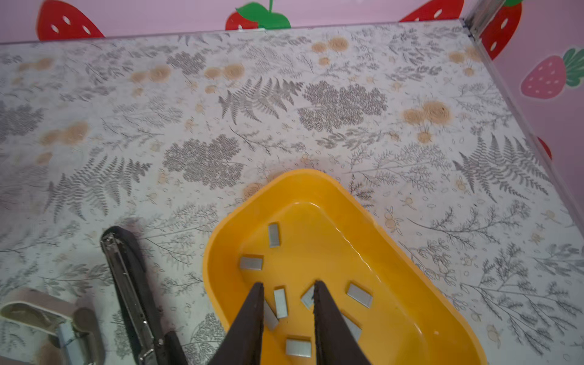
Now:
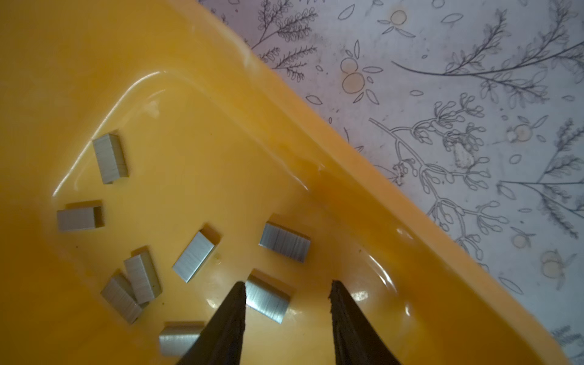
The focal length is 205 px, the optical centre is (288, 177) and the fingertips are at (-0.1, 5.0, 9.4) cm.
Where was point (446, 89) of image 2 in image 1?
[431, 235]
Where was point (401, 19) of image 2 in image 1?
[410, 201]
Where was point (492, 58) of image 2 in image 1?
[450, 225]
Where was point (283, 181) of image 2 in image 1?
[359, 263]
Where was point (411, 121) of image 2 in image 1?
[417, 246]
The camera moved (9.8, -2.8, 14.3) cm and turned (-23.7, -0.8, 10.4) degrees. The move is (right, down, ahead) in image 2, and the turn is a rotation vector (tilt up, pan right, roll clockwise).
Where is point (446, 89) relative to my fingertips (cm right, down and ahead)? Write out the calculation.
Same point in image 1: (431, 235)
Lens distortion: small, but non-square pixels can throw off triangulation
Depth by eye ≈ 11.4 cm
Right of the camera ≈ 8.8 cm
Down from the camera ≈ -4.6 cm
From the fingertips = (right, down, depth) − fingertips = (8.8, -4.6, 11.4) − (-0.1, 5.0, 9.4) = (8.9, -9.6, 2.0) cm
Between the fingers? no
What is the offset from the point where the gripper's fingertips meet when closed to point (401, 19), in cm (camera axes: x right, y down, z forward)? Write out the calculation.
Same point in image 1: (410, 201)
Lens distortion: small, but non-square pixels can throw off triangulation
Depth by eye ≈ 11.7 cm
Right of the camera ≈ 6.5 cm
Down from the camera ≈ -8.5 cm
From the fingertips = (right, down, depth) − fingertips = (6.5, -8.5, 11.7) − (-0.1, 5.0, 9.4) = (6.6, -13.5, 2.3) cm
Between the fingers? no
